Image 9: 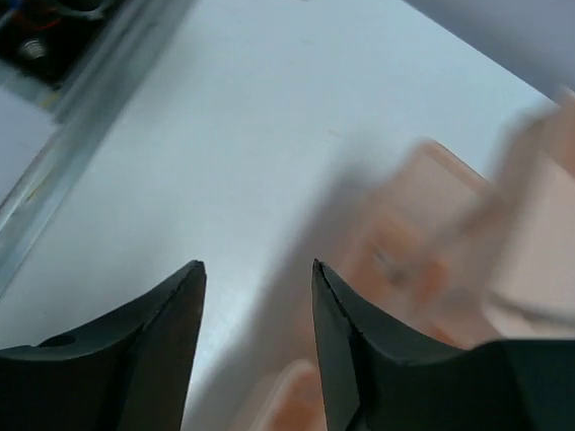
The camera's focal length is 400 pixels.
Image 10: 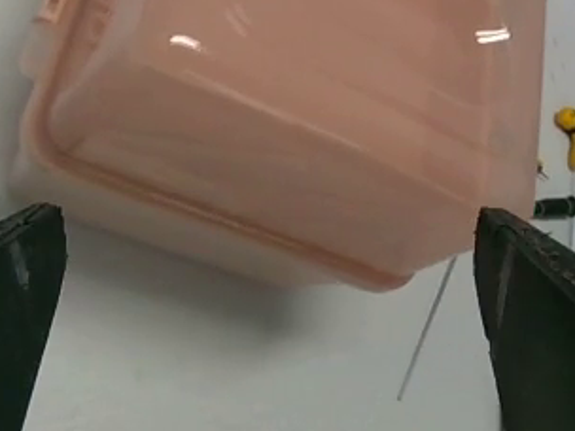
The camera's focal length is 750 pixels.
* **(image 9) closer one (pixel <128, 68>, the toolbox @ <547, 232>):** toolbox @ <547, 232>
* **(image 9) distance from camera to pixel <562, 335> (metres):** 0.243
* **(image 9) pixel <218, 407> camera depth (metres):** 0.348
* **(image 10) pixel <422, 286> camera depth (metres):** 0.557
